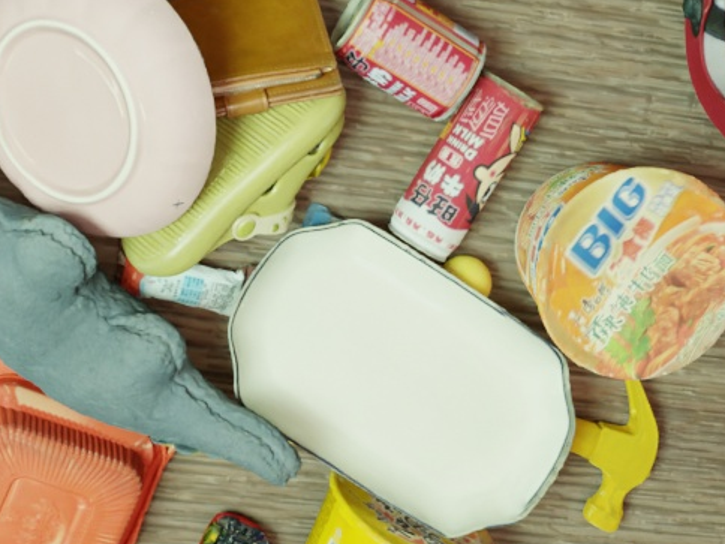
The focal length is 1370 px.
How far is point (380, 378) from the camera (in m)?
0.97
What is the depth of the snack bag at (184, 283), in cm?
98.8
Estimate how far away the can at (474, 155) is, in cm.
98.7
